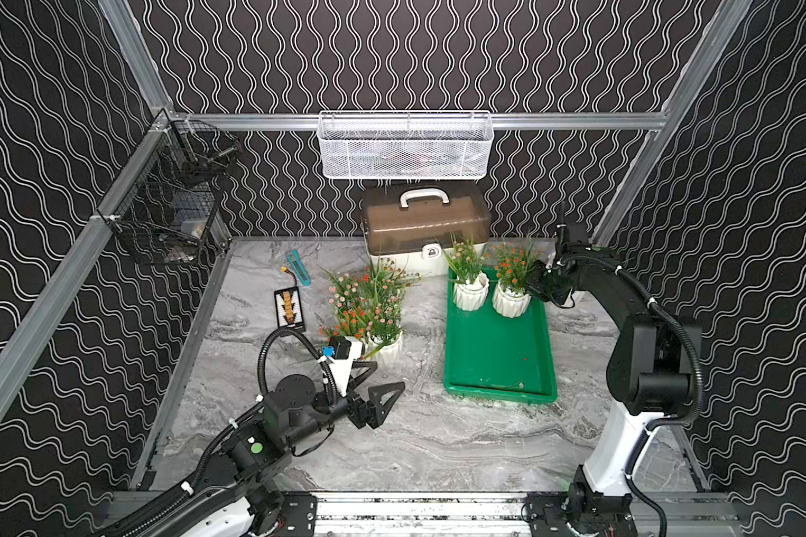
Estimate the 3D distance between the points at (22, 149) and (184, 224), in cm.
29.6
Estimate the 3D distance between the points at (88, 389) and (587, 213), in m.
1.299
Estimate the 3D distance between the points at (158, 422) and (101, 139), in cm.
62.5
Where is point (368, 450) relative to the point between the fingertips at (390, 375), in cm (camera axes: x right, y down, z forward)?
-4.7, 18.8, 12.0
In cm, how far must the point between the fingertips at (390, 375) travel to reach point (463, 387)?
22.8
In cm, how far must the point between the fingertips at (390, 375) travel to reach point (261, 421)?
22.9
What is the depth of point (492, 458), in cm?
83.0
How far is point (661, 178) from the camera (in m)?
0.992
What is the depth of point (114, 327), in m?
0.783
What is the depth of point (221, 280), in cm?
113.9
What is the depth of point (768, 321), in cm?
68.9
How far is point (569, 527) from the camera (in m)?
0.740
